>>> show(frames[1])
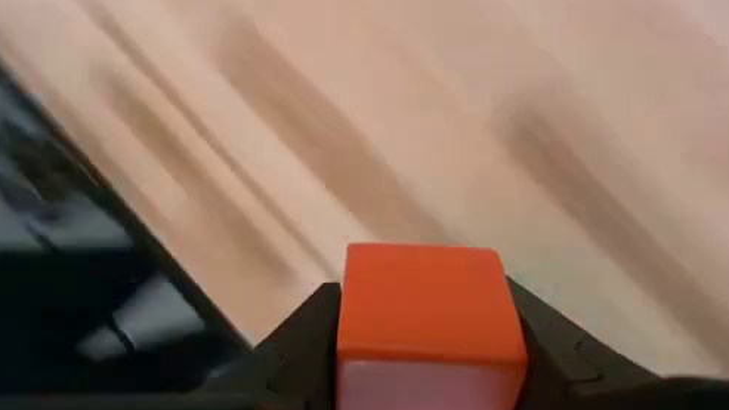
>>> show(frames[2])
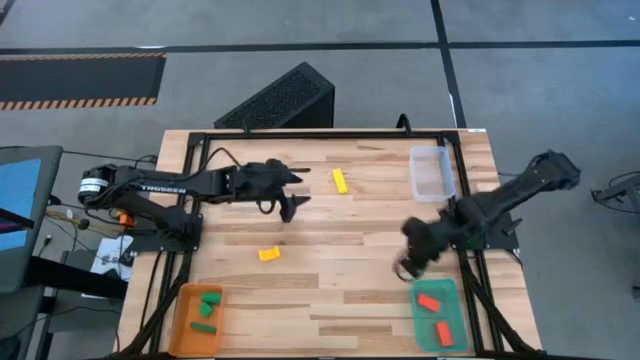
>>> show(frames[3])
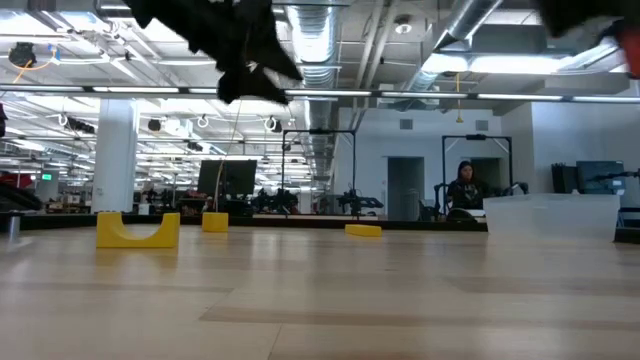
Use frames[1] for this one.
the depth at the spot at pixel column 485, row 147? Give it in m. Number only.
0.241
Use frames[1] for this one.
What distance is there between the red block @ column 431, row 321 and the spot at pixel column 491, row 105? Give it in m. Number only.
0.178
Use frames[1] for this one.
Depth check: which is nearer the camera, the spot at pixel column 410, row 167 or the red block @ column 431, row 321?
red block @ column 431, row 321
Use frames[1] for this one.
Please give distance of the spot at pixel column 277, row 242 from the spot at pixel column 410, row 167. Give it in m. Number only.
0.107
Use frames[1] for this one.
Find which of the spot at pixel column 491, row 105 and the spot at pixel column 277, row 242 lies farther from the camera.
spot at pixel column 277, row 242
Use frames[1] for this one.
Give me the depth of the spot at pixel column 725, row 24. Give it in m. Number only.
0.190
